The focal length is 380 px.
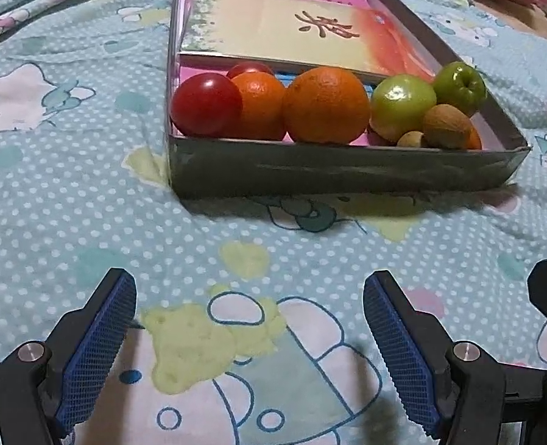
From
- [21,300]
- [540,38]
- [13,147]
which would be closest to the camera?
[21,300]

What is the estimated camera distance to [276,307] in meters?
0.15

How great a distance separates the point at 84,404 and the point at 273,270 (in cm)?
9.7

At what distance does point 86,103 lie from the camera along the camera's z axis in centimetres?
19.1

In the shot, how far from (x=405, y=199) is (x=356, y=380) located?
0.363 feet

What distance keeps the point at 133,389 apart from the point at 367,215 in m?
0.14

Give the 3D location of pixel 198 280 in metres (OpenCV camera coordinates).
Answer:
(-0.030, 0.023, 0.147)

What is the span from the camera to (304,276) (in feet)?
0.52

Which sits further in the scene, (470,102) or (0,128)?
(470,102)

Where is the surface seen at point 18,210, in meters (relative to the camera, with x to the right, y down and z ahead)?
(-0.110, -0.002, 0.136)

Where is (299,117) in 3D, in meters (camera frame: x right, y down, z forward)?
(0.012, -0.044, 0.156)

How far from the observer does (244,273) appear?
154 mm

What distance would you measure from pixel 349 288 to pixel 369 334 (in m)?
0.02

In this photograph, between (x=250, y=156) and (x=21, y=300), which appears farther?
(x=250, y=156)

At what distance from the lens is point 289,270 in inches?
6.30

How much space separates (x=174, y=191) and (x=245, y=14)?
195 millimetres

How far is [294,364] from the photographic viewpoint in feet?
0.43

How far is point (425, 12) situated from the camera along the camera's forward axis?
0.42 meters

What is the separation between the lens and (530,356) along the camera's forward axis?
0.472 feet

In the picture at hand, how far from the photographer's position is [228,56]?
0.776ft

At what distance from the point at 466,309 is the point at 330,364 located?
7.4 centimetres

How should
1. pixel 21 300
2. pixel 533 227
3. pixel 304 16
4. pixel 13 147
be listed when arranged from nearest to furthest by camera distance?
1. pixel 21 300
2. pixel 13 147
3. pixel 533 227
4. pixel 304 16
